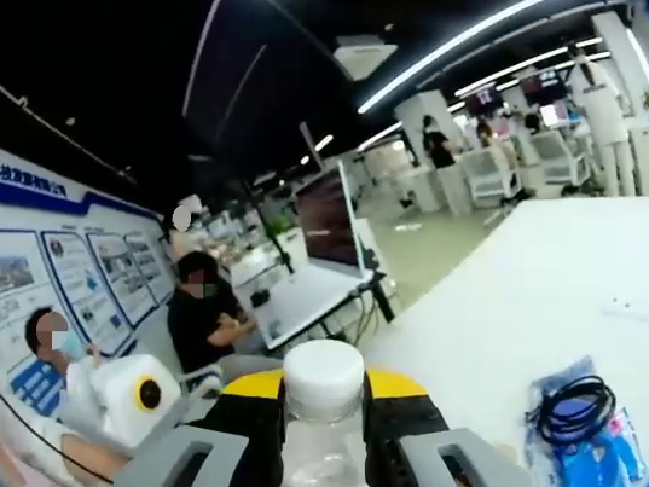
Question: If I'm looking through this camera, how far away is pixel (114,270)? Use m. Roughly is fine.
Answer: 2.06 meters

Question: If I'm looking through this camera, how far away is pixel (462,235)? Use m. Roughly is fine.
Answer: 2.75 meters

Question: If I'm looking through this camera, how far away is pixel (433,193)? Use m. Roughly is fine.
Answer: 3.86 meters

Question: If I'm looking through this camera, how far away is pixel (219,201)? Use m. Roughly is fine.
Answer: 1.41 meters

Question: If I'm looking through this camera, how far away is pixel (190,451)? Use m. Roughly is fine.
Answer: 0.04 meters

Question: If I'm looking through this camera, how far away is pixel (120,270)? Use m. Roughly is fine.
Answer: 2.20 meters

